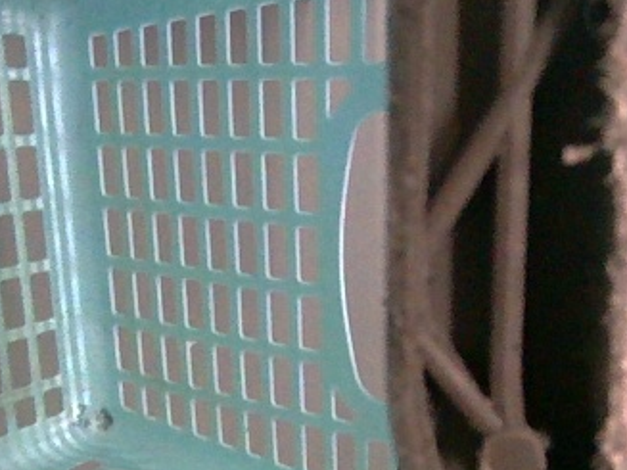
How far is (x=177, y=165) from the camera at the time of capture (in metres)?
0.336

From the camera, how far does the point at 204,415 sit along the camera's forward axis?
35.5cm

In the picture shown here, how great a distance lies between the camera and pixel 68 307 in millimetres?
374

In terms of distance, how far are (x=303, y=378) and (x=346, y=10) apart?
5.73 inches

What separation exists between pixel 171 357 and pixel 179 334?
1.4cm

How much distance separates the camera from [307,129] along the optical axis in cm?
29.1

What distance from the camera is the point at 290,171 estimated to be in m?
0.300

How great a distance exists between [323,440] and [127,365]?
11.4cm

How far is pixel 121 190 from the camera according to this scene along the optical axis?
1.176 feet

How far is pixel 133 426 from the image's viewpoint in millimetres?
380

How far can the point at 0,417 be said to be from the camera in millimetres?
354

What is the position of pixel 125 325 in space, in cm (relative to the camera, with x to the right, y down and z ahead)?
(-8.9, 4.3, 37.4)

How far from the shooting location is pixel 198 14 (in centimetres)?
30.5

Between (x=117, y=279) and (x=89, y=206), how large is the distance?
3.6 centimetres

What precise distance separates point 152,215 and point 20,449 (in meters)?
0.124

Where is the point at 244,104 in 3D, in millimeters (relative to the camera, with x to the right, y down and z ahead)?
(-26, -51, 307)

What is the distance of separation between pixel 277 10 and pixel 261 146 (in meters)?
0.052

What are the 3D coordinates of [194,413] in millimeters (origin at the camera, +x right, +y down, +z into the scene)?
(-55, 83, 359)
